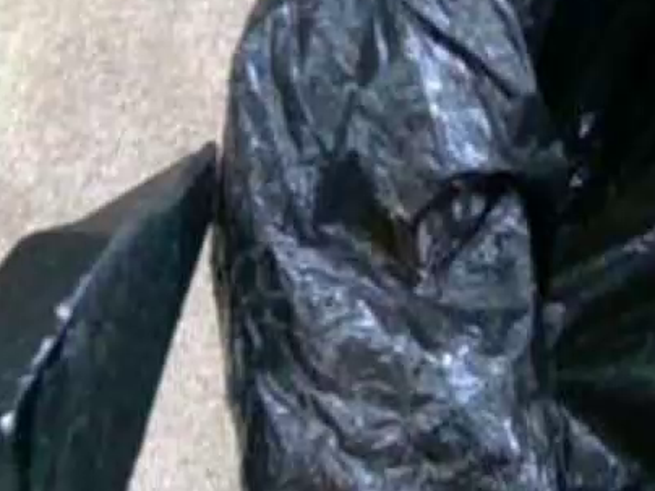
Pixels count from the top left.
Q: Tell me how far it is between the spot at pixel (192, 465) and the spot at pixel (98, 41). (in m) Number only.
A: 0.164
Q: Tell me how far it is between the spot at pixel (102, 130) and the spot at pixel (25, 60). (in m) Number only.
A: 0.046
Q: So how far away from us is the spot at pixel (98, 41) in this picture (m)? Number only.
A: 0.408
